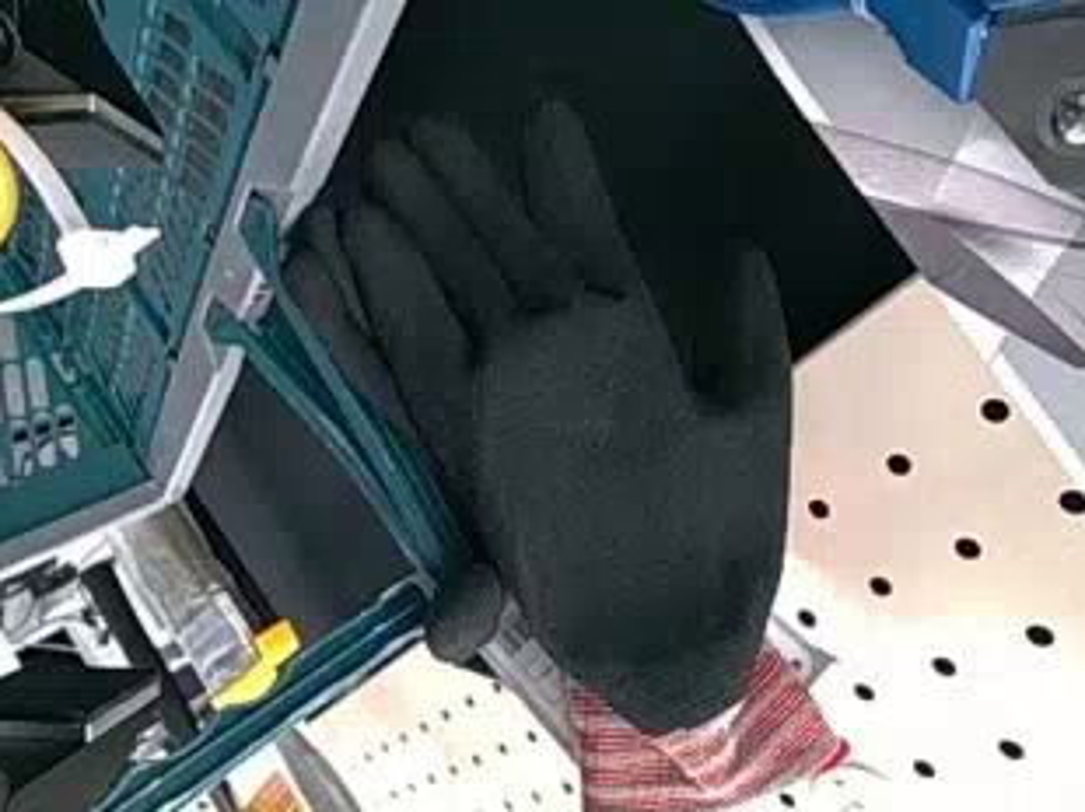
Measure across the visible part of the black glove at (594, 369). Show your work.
Actual size ≈ 17.0 cm
Opposite edges: (420, 127), (768, 609)
Size in the image = sqrt((768 - 420)^2 + (609 - 127)^2) = 594 px
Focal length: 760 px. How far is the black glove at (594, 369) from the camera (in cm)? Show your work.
Distance from the camera = focal length * actual size / size in the image = 760 * 17.0 / 594 = 21.8 cm
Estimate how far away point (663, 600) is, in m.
0.20
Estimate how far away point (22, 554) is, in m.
0.28
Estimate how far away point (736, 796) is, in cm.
20.2
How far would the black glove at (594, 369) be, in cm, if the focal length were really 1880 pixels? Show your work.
Distance from the camera = focal length * actual size / size in the image = 1880 * 17.0 / 594 = 53.8 cm
